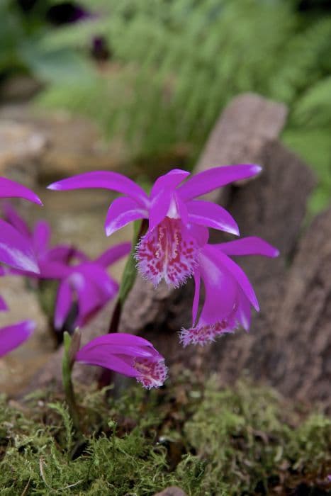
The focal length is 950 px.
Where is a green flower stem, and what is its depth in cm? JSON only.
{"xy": [67, 375], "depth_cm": 37.0}
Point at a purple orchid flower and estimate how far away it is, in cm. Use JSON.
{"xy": [167, 215], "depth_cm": 33.6}
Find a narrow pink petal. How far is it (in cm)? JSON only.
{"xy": [103, 183], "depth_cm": 35.0}
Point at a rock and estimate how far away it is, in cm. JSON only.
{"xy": [171, 492], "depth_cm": 33.4}
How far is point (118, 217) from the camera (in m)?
0.34
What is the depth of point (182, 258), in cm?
33.3
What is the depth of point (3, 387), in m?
0.48
